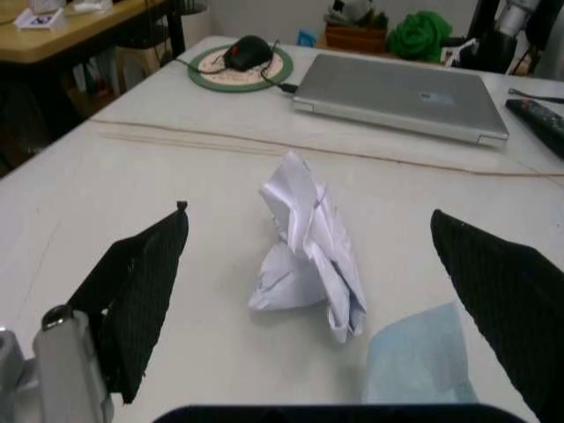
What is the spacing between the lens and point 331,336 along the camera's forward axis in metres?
0.228

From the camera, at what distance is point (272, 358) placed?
0.716 ft

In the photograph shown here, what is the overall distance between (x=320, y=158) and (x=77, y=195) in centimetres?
30.0

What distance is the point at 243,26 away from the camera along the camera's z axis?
7.338ft

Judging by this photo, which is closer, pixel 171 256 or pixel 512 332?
pixel 512 332

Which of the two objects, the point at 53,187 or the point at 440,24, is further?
the point at 440,24

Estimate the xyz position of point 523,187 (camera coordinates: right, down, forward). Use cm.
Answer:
(29.5, -2.3, 34.0)

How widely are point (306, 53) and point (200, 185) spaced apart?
39.5 centimetres

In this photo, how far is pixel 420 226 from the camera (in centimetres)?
30.1

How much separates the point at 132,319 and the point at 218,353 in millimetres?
154

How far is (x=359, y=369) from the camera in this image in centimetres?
21.2

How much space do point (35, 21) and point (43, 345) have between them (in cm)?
114.6

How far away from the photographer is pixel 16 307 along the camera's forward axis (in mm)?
244

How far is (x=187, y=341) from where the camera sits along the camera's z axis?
226 mm

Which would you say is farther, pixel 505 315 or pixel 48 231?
pixel 48 231

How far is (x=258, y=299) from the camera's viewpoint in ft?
0.771

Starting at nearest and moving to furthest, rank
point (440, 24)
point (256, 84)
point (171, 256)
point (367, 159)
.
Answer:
point (171, 256) < point (367, 159) < point (256, 84) < point (440, 24)

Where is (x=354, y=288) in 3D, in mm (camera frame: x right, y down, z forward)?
(55, 41, 205)

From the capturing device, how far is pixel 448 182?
1.132 feet

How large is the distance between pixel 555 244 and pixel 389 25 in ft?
6.552

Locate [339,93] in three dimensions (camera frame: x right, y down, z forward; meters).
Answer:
(0.096, -0.142, 0.453)

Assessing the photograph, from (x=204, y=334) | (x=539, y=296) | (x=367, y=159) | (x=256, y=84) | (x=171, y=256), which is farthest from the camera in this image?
(x=256, y=84)

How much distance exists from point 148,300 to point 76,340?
24mm
